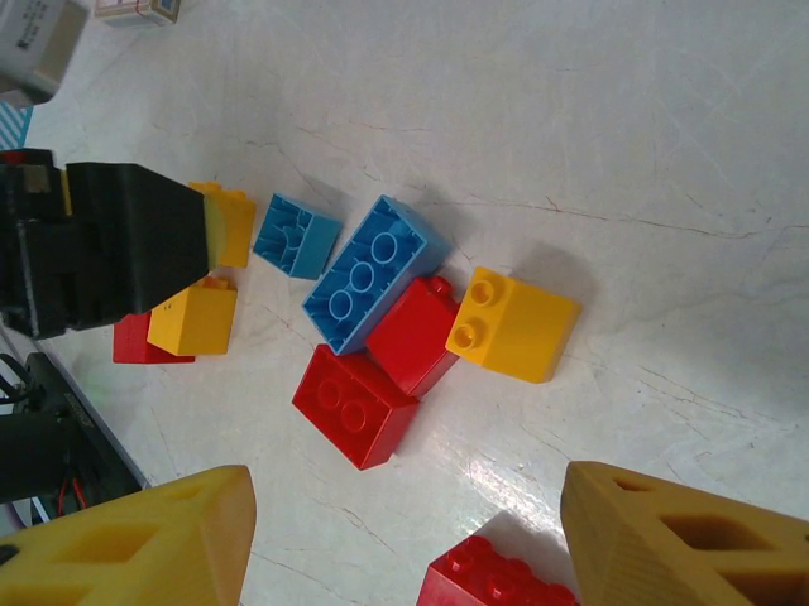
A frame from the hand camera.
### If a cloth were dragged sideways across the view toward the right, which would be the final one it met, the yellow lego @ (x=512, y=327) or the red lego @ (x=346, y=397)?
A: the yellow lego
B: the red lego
A

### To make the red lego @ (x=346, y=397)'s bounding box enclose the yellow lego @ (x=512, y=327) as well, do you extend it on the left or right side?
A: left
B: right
B

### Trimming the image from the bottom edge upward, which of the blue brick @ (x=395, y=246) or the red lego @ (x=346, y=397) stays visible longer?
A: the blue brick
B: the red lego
A

